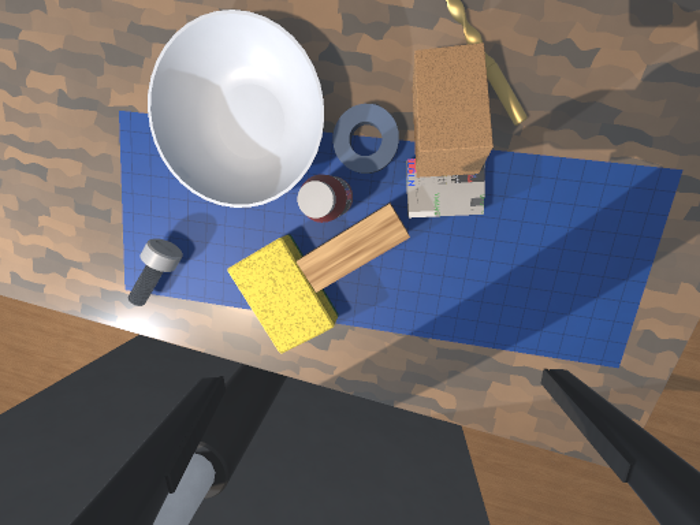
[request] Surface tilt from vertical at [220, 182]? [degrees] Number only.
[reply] 43
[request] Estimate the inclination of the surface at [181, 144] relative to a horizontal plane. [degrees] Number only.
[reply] 50
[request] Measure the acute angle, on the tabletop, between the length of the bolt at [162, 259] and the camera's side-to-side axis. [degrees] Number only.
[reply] 55
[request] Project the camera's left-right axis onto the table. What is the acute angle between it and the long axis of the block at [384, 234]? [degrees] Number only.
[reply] 32
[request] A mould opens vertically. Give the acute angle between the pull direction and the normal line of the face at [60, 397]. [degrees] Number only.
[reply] 90
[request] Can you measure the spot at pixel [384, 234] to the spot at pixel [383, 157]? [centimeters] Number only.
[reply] 7.6
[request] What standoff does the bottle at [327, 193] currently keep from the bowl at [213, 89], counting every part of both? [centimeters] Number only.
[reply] 0.8
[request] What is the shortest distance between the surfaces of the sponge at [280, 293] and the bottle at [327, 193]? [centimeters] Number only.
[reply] 4.2
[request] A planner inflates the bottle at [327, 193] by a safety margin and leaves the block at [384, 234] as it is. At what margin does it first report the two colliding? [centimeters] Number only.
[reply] 1.5
